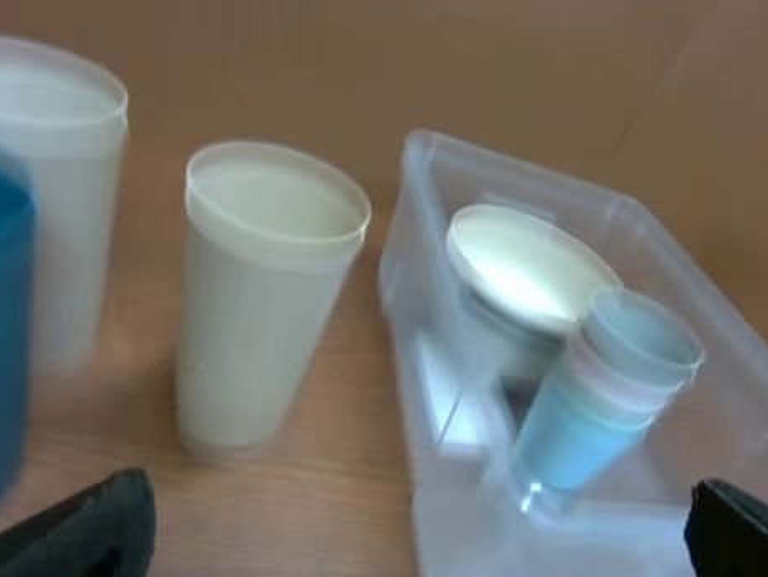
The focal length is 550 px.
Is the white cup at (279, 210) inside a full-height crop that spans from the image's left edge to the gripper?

yes

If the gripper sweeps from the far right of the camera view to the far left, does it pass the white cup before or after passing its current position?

after

